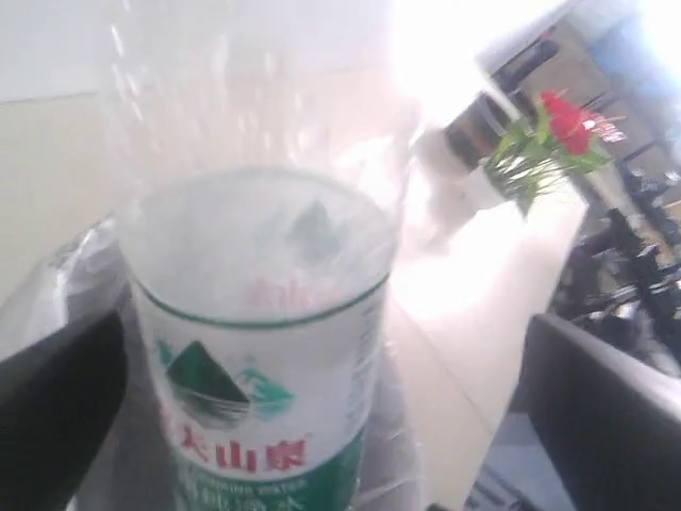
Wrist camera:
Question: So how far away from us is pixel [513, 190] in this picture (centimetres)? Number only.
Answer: 119.9

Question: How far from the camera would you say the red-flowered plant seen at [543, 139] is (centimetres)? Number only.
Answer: 125.6

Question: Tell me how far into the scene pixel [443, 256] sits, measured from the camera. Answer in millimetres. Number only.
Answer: 946

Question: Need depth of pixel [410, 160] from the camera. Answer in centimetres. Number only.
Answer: 103.0

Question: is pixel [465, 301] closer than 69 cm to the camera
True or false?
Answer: False

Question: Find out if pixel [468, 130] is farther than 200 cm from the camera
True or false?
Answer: False

